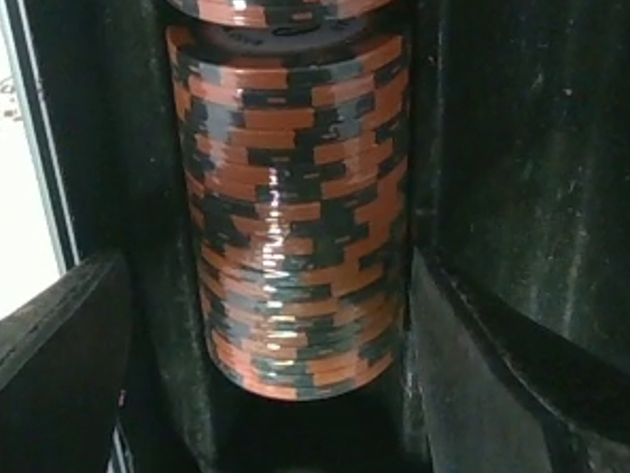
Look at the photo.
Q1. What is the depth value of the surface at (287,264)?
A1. 13.6 centimetres

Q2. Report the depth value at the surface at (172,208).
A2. 15.0 centimetres

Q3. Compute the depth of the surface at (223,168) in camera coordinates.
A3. 12.9 centimetres

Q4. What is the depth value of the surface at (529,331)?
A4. 10.3 centimetres

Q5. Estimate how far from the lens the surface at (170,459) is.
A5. 18.3 centimetres

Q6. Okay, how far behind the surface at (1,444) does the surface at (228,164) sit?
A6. 4.2 centimetres

